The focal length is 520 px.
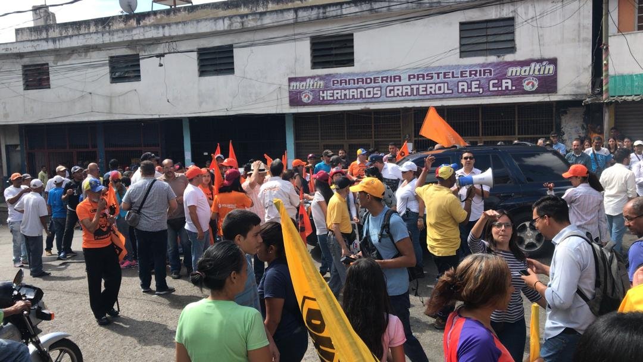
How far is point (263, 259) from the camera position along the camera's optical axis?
143 inches

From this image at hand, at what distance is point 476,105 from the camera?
1566 centimetres

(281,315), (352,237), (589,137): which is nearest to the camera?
(281,315)

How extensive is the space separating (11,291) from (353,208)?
13.2ft

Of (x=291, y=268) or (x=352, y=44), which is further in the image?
(x=352, y=44)

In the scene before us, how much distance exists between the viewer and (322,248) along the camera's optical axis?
6.89 metres

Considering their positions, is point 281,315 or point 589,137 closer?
point 281,315

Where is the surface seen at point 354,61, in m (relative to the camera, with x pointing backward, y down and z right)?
(-16.42, -3.77, 1.04)

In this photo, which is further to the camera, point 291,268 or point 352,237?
point 352,237

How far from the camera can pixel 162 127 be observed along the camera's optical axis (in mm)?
20375

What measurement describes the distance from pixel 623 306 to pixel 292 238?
5.23 ft

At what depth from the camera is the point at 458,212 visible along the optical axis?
5660 mm

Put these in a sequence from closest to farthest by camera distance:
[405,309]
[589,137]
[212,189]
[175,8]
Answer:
1. [405,309]
2. [212,189]
3. [589,137]
4. [175,8]

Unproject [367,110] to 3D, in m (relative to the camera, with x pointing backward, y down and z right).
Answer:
(-16.94, -2.28, 1.48)

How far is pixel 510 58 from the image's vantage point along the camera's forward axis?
14.6 metres

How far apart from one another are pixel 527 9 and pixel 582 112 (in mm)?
3326

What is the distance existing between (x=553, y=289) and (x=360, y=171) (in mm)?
7139

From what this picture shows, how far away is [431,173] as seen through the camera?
834 cm

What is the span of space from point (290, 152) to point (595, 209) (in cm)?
1277

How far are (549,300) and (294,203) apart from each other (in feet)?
14.2

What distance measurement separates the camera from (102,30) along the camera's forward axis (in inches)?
788

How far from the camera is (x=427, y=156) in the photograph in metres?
8.34

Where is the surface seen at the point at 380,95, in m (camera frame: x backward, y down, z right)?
(-16.20, -2.65, 1.84)
